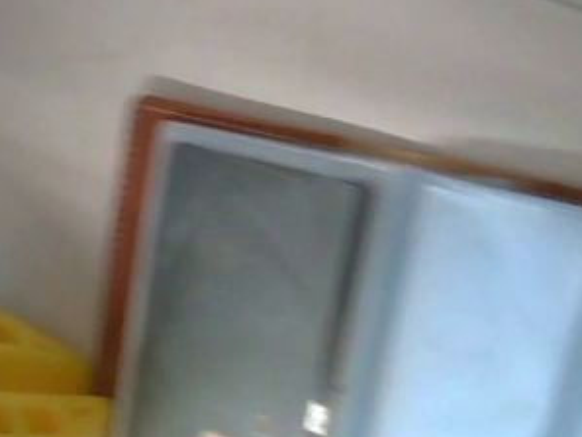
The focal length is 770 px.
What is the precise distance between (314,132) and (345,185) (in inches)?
0.59

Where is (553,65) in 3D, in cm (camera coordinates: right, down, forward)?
(5.4, -3.2, 16.4)

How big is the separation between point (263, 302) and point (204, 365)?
25 millimetres

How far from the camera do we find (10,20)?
0.726ft

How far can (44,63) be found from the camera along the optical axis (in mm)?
218

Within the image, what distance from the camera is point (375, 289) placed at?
18.3cm

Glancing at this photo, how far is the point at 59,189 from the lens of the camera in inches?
8.63

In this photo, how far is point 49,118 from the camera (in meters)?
0.219

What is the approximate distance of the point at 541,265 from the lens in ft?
0.553

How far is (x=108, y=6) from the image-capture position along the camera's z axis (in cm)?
20.7

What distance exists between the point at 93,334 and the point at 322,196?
82 millimetres

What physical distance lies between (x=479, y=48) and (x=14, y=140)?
0.445 feet

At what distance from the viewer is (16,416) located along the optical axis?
0.183 meters

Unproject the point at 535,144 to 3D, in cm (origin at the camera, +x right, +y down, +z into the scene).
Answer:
(5.1, -1.6, 16.7)

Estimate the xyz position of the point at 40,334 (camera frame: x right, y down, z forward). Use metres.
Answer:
(-0.073, 0.034, 0.219)

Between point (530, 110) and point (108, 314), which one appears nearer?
point (530, 110)

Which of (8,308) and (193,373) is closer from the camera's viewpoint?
(193,373)

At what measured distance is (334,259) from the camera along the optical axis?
0.611 ft

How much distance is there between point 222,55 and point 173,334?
0.074 m

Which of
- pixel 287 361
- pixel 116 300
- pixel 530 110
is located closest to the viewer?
pixel 530 110

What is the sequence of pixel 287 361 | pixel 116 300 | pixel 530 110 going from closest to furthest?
pixel 530 110 → pixel 287 361 → pixel 116 300

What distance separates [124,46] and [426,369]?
114mm

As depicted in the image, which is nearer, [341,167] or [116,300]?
[341,167]
